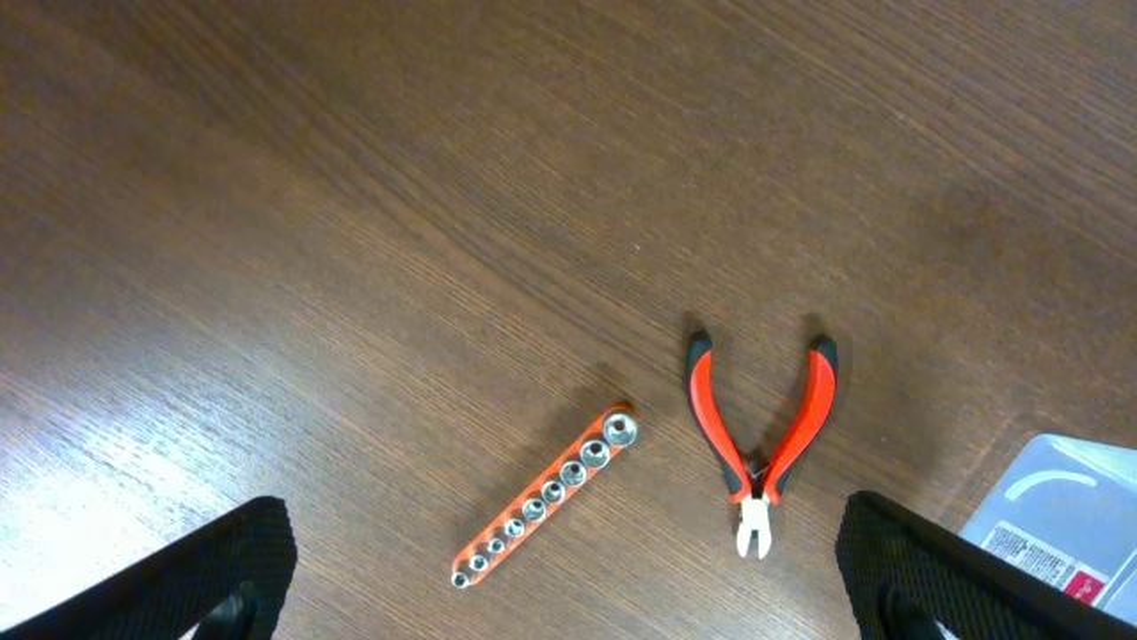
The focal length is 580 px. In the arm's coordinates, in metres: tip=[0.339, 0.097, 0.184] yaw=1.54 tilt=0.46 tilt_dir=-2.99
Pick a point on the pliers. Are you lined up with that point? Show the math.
Pliers: at (755, 486)
Where the gripper would land: (600, 389)
Error right in the image: about 0.075 m
Error up in the image: about -0.044 m
Image right, in the arm's axes = (cos(yaw), sin(yaw)) = (cos(1.54), sin(1.54)) = (0.031, 1.000)
Image up, in the arm's axes = (-sin(yaw), cos(yaw)) = (-1.000, 0.031)
Move = error right * image right + error up * image up = 0.075 * (0.031, 1.000) + (-0.044) * (-1.000, 0.031) = (0.046, 0.074) m
New position = tip + move = (0.339, 0.097) + (0.046, 0.074) = (0.385, 0.171) m
Distance to move = sqrt(0.046^2 + 0.074^2) = 0.087 m
Lined up (within 0.02 m)? 0.087 >= 0.02, so no
